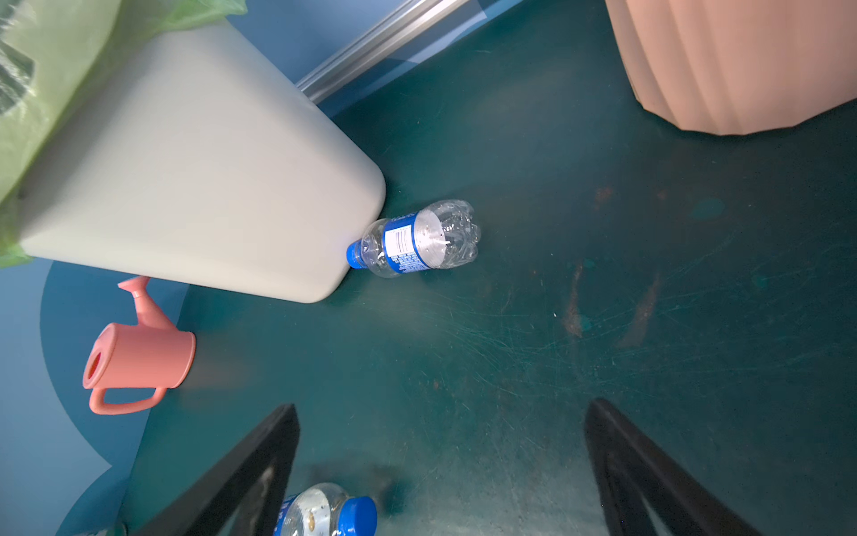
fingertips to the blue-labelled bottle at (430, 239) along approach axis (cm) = 18.8
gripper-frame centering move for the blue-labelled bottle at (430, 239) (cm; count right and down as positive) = [0.2, 3.1]
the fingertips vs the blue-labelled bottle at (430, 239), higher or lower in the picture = lower
